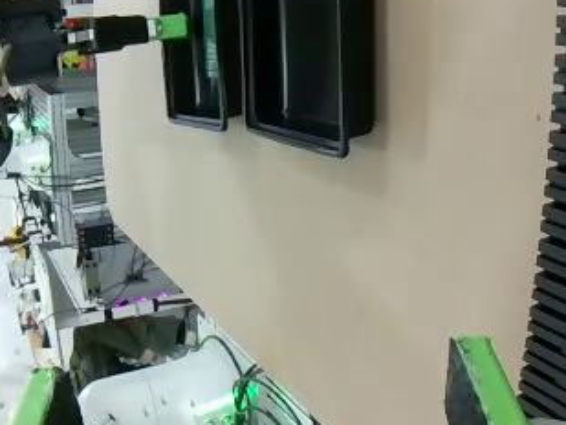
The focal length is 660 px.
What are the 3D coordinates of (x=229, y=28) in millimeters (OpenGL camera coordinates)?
(-43, 148, -520)

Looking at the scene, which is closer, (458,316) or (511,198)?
(511,198)

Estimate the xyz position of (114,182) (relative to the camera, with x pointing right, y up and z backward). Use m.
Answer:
(-0.260, 0.046, -1.001)

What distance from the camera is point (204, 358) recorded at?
104.8cm

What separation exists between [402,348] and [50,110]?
221.3cm

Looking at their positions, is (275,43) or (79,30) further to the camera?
(79,30)

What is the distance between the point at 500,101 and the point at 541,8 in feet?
0.170

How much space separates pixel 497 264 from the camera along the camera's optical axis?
328 millimetres

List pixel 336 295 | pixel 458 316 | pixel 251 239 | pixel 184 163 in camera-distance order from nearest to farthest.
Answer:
pixel 458 316
pixel 336 295
pixel 251 239
pixel 184 163

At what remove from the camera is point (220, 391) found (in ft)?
3.328

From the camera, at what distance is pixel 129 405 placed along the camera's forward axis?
0.944 metres

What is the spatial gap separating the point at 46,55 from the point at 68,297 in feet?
7.794

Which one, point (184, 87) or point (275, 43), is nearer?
point (275, 43)

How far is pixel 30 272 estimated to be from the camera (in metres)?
2.573

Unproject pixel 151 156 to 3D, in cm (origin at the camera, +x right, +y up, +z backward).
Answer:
(-16.6, 7.0, -82.2)

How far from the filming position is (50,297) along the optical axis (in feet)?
8.214

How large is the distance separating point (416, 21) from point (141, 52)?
0.519 m

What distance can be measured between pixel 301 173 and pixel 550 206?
25.1 cm

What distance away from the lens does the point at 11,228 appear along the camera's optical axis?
286.3 centimetres

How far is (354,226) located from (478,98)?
147 millimetres

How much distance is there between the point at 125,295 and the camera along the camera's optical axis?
10.414 feet

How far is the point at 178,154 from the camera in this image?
73.0 cm

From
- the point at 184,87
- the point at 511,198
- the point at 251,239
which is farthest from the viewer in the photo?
the point at 184,87
